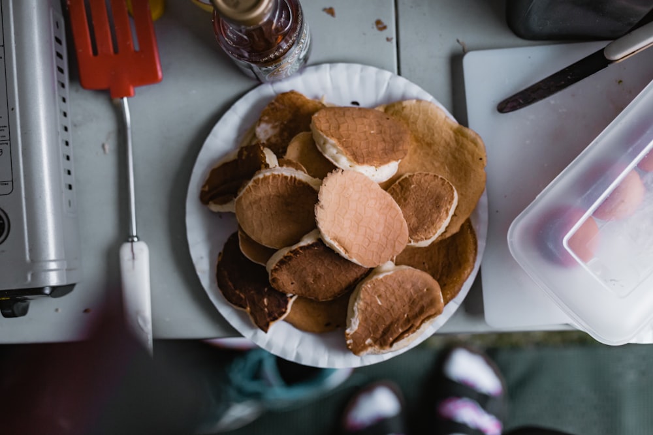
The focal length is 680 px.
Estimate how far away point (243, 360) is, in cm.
67.5
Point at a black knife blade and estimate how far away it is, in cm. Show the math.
Location: (555, 82)
Edges: (497, 109), (605, 57)
Apparent size = √((605 − 497)² + (109 − 57)²) = 120 px
Actual size ≈ 8.9 cm
Depth = focal length × actual size / apparent size = 680 × 8.9 / 120 = 50.4 cm
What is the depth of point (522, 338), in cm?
70.0
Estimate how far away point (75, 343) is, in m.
0.541
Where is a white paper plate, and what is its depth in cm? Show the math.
Location: (222, 225)
Edges: (285, 358), (314, 66)
Apparent size = √((314 − 285)² + (358 − 66)²) = 293 px
Actual size ≈ 22.8 cm
Depth = focal length × actual size / apparent size = 680 × 22.8 / 293 = 52.9 cm
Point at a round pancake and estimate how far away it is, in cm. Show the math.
Location: (442, 153)
Edges: (408, 100), (475, 207)
Apparent size = √((475 − 408)² + (207 − 100)²) = 126 px
Actual size ≈ 9.3 cm
Depth = focal length × actual size / apparent size = 680 × 9.3 / 126 = 50.2 cm
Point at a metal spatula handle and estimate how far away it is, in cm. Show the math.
Location: (135, 257)
Edges: (123, 97), (151, 353)
Apparent size = √((151 − 123)² + (353 − 97)²) = 258 px
Actual size ≈ 20.2 cm
Depth = focal length × actual size / apparent size = 680 × 20.2 / 258 = 53.2 cm
